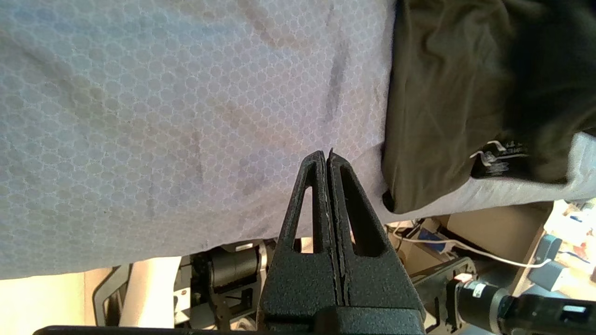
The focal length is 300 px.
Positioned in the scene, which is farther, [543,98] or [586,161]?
[586,161]

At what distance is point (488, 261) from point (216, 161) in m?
1.459

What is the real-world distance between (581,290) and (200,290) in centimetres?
135.4

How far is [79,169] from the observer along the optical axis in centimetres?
16.2

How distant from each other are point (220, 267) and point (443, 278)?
1.549 feet

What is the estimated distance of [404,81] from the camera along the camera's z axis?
254 mm

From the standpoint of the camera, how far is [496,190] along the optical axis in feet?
1.767

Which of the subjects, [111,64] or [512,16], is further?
[512,16]

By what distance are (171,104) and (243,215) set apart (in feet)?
0.365

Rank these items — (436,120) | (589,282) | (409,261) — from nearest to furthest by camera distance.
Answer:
(436,120), (589,282), (409,261)

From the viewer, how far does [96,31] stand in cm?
14.3

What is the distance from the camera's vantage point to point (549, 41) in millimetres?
305

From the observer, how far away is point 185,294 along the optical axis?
2.170ft

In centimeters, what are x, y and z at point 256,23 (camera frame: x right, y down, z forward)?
(-2.5, -9.0, 18.4)

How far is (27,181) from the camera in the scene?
6.07 inches

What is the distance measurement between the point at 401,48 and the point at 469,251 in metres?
1.392

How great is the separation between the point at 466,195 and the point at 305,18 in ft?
1.368

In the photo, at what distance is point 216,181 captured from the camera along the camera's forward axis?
0.207 m

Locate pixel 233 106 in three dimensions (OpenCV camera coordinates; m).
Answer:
(-0.040, -0.040, 0.192)

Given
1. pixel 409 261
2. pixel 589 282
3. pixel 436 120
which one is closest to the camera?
pixel 436 120

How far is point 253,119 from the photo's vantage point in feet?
0.666

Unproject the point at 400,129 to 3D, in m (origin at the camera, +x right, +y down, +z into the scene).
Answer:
(0.092, -0.037, 0.270)

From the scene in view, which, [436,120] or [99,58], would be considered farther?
[436,120]
